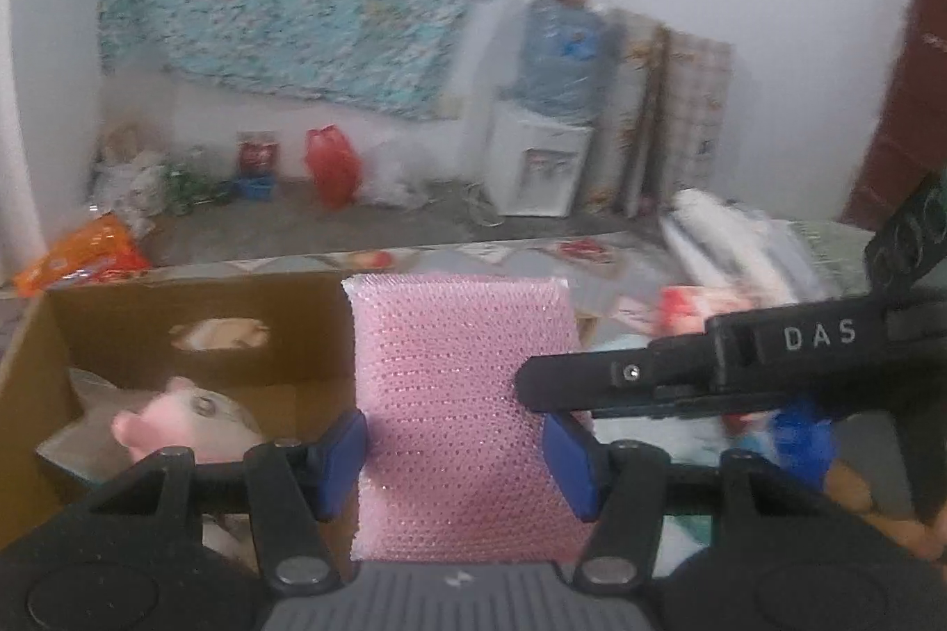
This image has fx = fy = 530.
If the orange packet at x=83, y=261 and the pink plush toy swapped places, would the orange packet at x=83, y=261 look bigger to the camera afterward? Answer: yes
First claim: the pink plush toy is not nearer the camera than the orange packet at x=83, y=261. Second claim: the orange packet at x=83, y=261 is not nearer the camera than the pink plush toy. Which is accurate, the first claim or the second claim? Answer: the second claim
